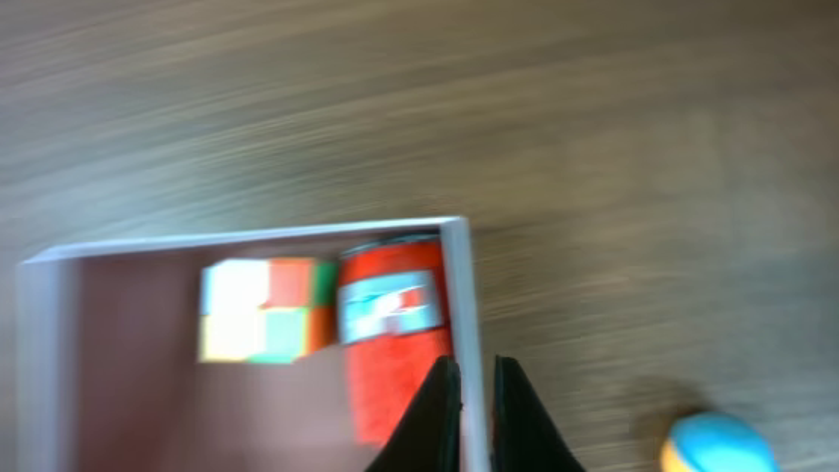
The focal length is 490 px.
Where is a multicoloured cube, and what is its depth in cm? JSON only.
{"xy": [266, 295], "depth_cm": 24.8}
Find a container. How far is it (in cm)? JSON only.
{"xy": [274, 418], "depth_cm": 29.4}
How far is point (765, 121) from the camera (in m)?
0.31
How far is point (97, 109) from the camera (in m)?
0.32
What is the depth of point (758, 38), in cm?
31.8
